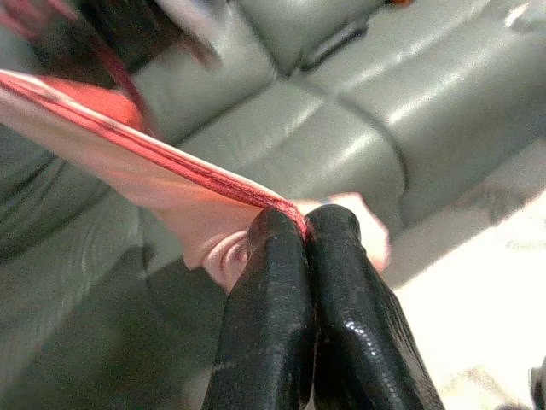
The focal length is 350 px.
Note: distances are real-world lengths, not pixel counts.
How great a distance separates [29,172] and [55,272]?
29.4 cm

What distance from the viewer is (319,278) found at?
6.7 centimetres

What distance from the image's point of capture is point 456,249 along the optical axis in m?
0.862

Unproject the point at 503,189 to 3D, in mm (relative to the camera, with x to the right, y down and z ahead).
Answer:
(611, -40, 909)

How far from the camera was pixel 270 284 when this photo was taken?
0.202 ft

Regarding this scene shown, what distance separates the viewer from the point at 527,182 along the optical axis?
89.7 centimetres

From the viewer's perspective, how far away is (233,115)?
93.1 centimetres

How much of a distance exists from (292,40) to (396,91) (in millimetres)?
406

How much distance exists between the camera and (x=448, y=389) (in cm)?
69.2

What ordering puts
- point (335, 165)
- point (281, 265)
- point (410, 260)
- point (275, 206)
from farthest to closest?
point (410, 260) → point (335, 165) → point (275, 206) → point (281, 265)

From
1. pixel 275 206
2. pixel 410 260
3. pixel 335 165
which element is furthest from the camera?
pixel 410 260

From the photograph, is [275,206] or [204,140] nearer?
[275,206]

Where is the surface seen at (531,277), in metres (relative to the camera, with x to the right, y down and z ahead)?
(0.578, 0.164, 0.766)

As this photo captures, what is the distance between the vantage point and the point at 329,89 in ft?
2.738

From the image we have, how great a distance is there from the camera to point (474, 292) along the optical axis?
791mm

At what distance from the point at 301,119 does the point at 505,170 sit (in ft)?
1.957

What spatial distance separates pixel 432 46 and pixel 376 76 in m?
0.143

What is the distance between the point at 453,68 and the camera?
28.21 inches

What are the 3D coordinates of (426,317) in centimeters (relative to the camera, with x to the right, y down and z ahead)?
(35.2, 26.2, 79.4)

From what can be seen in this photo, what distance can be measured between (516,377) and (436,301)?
198 millimetres

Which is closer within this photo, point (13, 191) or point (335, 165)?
point (335, 165)

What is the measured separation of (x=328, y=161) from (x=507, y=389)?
55.9cm

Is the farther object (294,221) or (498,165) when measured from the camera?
(498,165)
